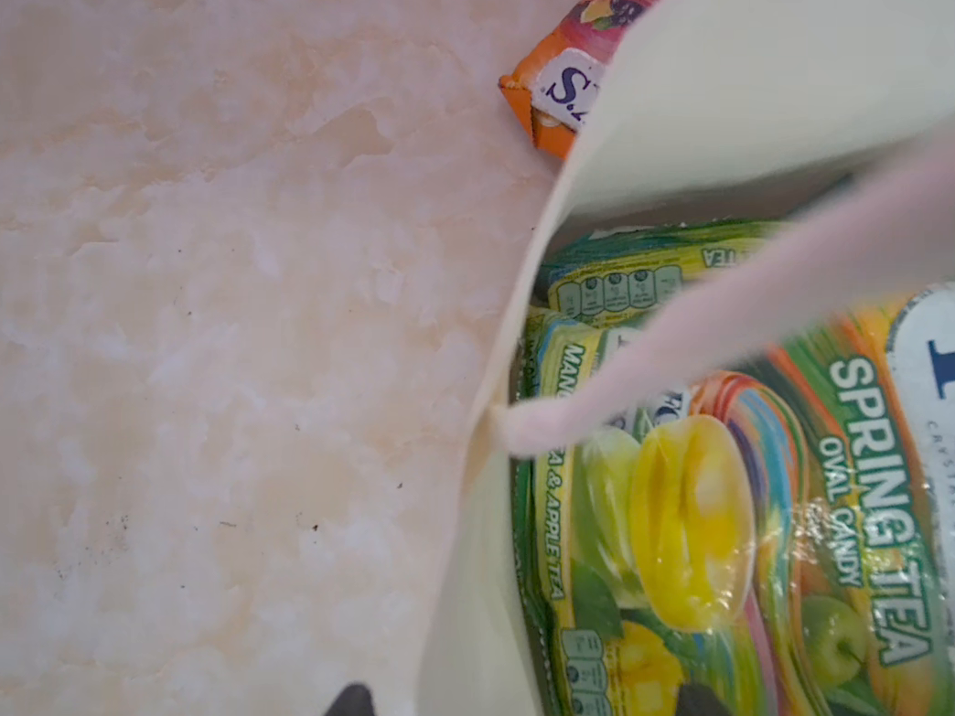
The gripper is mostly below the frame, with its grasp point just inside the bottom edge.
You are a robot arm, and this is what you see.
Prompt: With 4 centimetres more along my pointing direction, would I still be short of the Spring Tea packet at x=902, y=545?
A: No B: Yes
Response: B: Yes

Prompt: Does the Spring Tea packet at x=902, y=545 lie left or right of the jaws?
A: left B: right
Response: B: right

